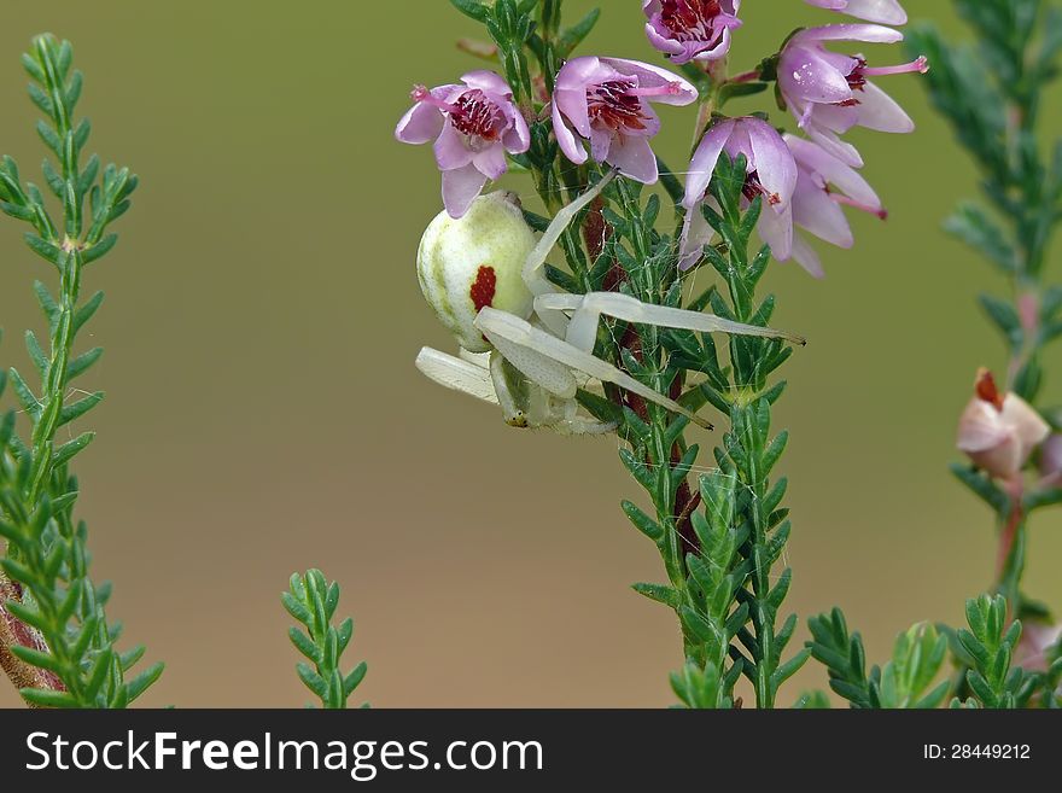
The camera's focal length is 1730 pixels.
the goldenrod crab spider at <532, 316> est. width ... 0.013 m
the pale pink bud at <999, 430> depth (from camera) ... 0.078 m
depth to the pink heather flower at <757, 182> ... 0.075 m
